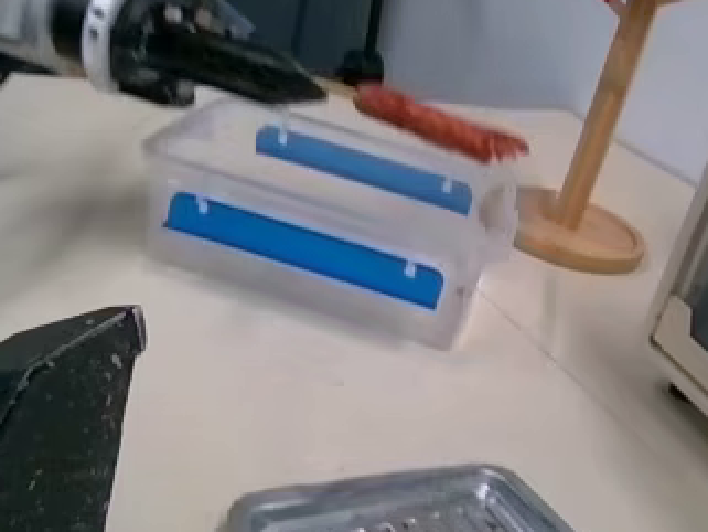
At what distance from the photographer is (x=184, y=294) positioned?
0.467 meters

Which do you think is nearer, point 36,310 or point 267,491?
point 267,491

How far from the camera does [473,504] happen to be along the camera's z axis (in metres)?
0.356

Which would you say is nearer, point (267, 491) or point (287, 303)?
point (267, 491)

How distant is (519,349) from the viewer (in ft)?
1.633

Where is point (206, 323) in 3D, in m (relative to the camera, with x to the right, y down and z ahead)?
(-0.075, 0.029, 0.448)

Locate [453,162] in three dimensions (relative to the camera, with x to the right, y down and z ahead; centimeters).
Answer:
(6.5, -6.8, 57.0)

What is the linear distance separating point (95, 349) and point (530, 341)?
1.458ft

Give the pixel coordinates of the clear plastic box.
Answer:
(325, 215)

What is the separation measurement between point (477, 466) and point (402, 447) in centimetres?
3.6

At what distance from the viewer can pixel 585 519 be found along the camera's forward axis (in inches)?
14.47

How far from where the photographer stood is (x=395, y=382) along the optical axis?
439 millimetres

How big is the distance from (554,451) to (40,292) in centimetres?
26.2

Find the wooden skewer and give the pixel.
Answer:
[334, 91]

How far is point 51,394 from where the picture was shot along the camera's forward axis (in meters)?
0.078

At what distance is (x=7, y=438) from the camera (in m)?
0.070

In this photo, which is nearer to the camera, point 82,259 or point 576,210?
point 82,259

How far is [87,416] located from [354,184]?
1.634ft

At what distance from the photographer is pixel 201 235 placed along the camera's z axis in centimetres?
45.4

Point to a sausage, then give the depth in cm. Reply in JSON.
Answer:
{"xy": [437, 122], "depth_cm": 45.0}
